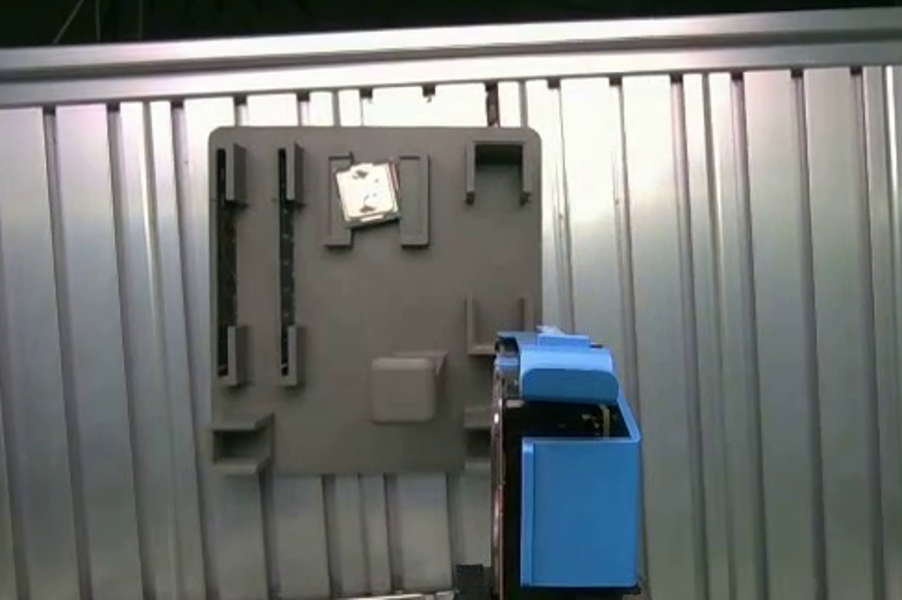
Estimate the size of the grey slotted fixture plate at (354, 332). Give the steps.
Real size: about 21.5 cm
Edges: (375, 128), (375, 471)
Apparent size = 471 - 128 = 343 px
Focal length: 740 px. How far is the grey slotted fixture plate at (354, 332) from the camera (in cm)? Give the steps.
Distance from the camera = focal length * real size / apparent size = 740 * 21.5 / 343 = 46.4 cm
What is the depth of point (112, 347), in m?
0.461
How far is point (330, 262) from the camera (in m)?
0.456
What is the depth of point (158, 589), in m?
0.467
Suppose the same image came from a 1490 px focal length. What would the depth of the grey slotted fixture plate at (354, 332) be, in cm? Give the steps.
Distance from the camera = focal length * real size / apparent size = 1490 * 21.5 / 343 = 93.4 cm
